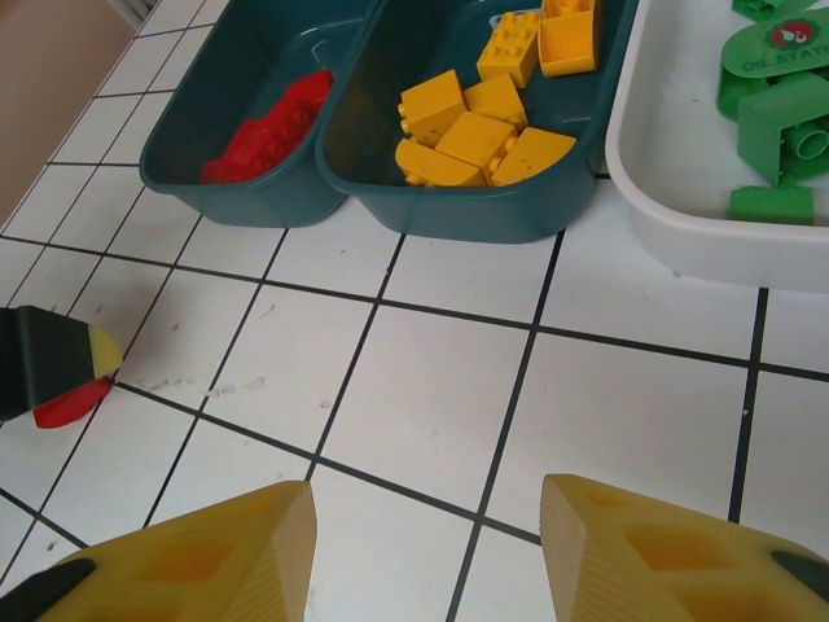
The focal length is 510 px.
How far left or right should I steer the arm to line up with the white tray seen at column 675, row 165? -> Around 13.7 cm to the right.
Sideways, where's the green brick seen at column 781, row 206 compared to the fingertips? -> Maybe 16.4 cm to the right.
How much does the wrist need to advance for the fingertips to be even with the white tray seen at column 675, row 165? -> About 21.3 cm along the axis.
